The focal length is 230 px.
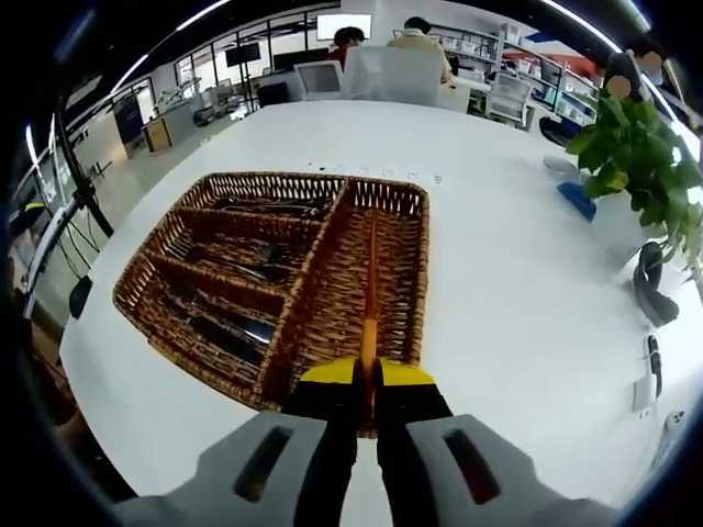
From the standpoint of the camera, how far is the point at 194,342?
0.594ft

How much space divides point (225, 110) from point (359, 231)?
18.797 feet

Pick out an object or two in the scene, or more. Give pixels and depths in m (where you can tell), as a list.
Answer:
- thin brown utensil (370, 275)
- white table (527, 296): 0.229 m
- potted plant (643, 154)
- brown wicker basket (409, 288)

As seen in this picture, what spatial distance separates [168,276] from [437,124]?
0.716 m

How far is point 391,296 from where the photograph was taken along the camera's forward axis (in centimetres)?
22.1

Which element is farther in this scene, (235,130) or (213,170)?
(235,130)

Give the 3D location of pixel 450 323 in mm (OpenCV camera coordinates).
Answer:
(85, 65, 210)

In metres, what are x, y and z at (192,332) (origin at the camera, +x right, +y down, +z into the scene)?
(-0.183, 0.081, 0.187)

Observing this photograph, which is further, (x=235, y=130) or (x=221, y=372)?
(x=235, y=130)

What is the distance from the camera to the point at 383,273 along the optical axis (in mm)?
239

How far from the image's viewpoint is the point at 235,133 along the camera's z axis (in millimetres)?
573

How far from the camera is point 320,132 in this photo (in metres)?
0.509

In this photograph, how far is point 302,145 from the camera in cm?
45.8

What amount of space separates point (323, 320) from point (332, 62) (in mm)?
1752

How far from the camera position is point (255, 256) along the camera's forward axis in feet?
0.821

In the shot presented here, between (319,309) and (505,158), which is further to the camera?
(505,158)

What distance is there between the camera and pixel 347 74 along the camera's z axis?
81.3cm

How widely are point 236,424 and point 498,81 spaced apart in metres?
2.997
